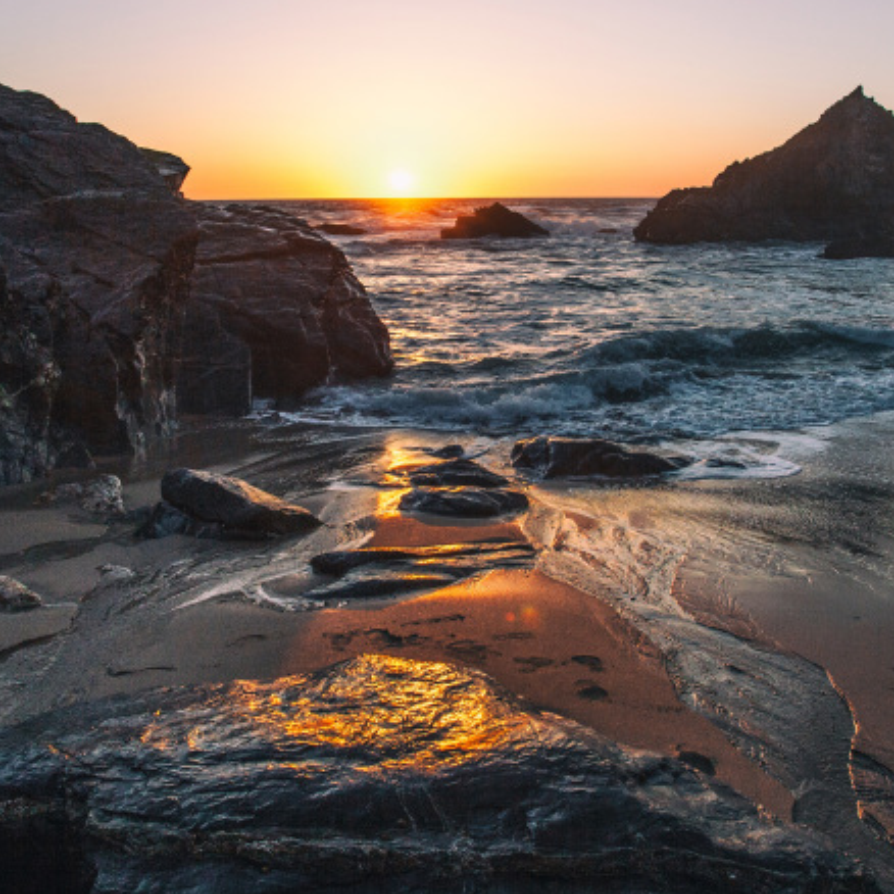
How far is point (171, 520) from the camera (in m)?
4.152
